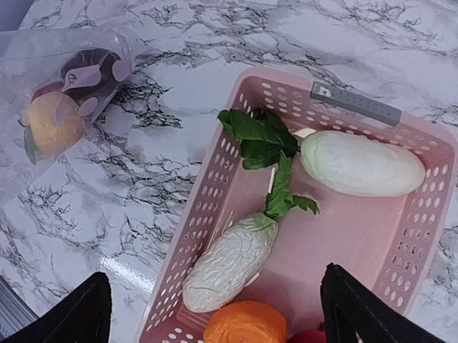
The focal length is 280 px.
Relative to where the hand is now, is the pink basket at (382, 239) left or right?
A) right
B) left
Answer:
A
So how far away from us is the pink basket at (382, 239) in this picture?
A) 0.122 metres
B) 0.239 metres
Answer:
B
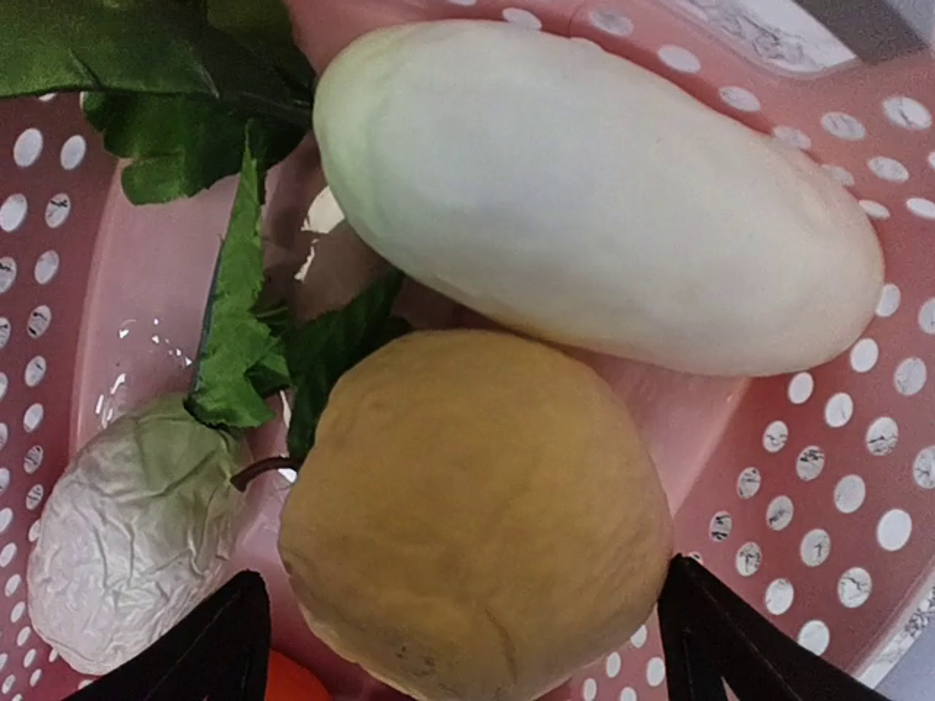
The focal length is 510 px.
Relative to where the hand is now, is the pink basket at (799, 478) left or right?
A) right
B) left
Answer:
A
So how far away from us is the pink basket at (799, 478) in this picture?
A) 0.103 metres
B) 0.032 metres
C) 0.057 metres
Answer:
A
